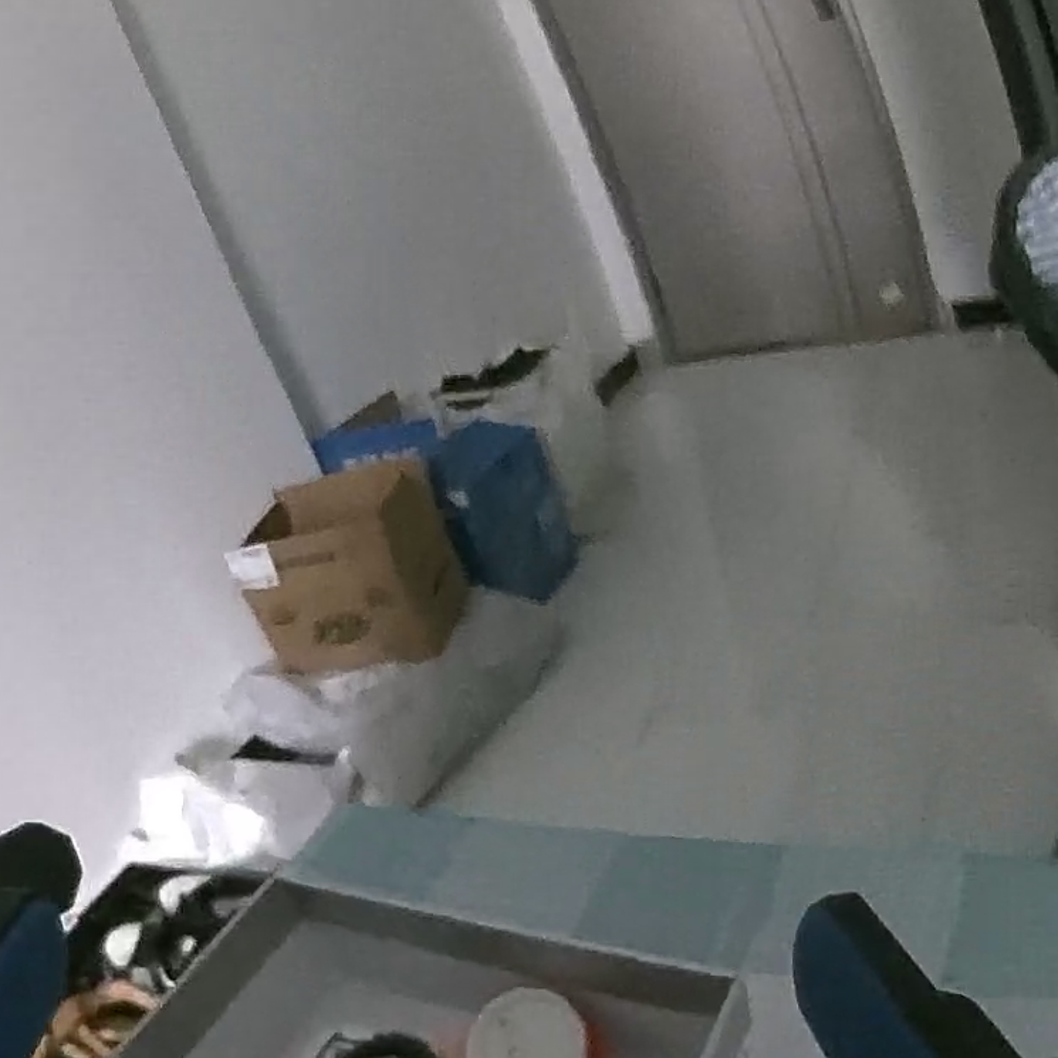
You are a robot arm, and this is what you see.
Determine the distance from the grey box at 311,962 to the cardboard box at 351,577. Answer: 849 mm
What's the depth of the grey box at 311,962 in this frame? Answer: 326 mm
In this image, is the cardboard box at 351,577 narrower than 500 mm? Reply YES or NO. Answer: YES
